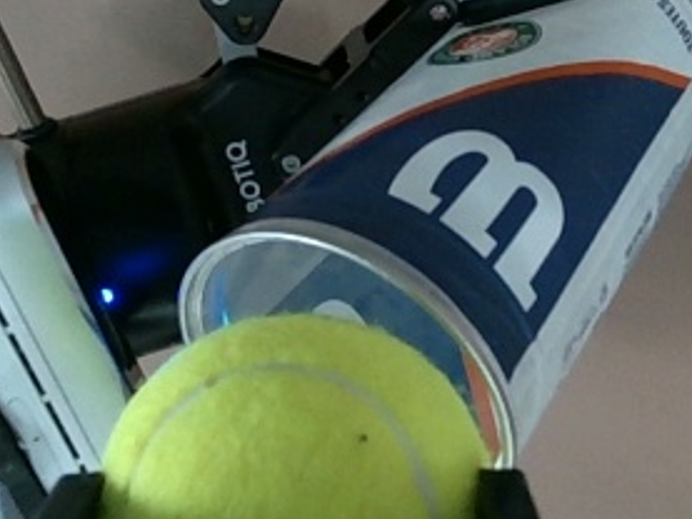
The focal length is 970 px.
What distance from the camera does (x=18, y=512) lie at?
0.849ft

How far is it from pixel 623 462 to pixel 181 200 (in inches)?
11.25

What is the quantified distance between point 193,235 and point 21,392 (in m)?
0.062

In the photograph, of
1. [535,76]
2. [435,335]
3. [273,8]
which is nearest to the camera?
[435,335]

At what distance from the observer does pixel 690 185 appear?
1.179 ft

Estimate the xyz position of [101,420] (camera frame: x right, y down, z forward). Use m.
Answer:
(-0.059, 0.038, 0.240)

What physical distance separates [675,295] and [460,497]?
0.895ft

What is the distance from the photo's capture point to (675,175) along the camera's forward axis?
249 mm

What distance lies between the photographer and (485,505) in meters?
0.147

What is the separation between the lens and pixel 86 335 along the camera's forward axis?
22.6 centimetres

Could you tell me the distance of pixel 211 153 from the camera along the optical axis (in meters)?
0.266

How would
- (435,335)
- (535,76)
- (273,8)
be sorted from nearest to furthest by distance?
(435,335)
(535,76)
(273,8)

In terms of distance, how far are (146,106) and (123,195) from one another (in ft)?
0.089

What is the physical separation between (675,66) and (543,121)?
2.29 inches

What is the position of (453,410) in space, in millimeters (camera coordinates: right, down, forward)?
(17, 23, 153)

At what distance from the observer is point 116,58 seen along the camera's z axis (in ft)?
1.620

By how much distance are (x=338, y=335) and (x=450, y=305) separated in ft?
0.097

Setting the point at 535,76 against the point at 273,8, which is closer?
the point at 535,76

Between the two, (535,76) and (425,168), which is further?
(535,76)

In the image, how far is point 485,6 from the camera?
0.796 ft

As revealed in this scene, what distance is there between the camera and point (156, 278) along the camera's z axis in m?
0.270

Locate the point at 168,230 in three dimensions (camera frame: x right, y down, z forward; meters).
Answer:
(-0.048, -0.008, 0.266)
